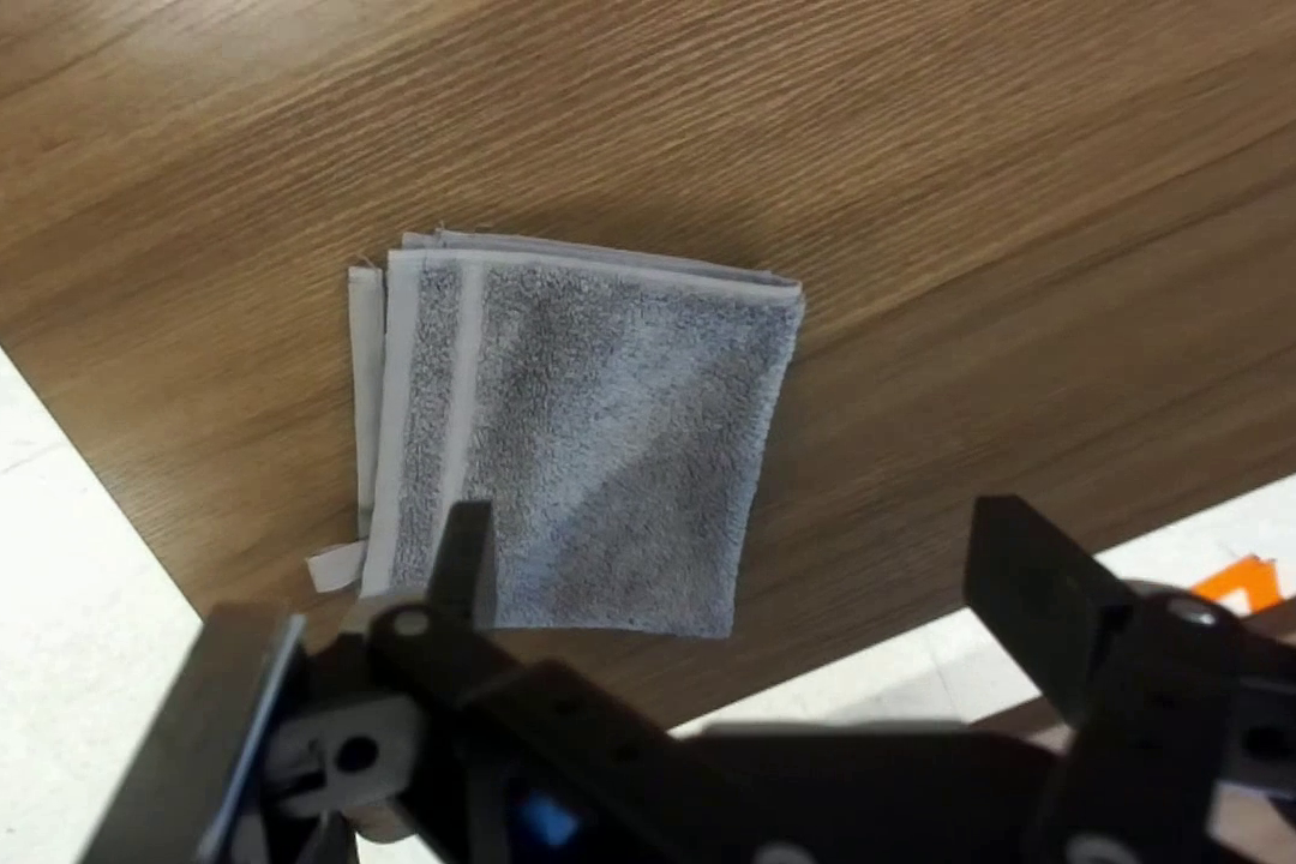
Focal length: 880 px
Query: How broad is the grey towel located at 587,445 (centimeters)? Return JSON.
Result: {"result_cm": 16.9}
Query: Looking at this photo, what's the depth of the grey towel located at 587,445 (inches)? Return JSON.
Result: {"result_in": 15.4}
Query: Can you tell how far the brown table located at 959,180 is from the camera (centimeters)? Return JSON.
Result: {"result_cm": 36.3}
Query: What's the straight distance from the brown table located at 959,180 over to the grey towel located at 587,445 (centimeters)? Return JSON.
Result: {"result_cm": 19.0}
